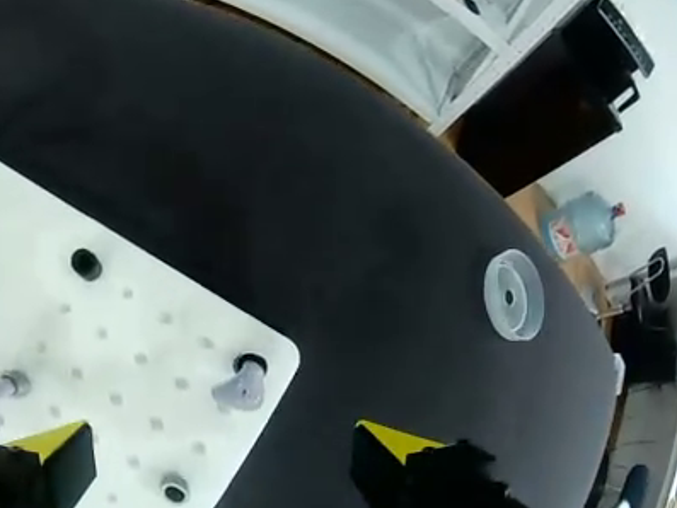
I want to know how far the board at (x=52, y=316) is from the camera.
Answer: 113 mm
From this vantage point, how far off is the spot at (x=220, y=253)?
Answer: 159 mm
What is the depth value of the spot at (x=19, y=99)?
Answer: 136 mm
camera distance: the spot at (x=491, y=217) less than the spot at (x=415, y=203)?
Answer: no
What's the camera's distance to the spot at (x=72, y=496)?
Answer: 61 mm
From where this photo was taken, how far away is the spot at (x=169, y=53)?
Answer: 186 mm
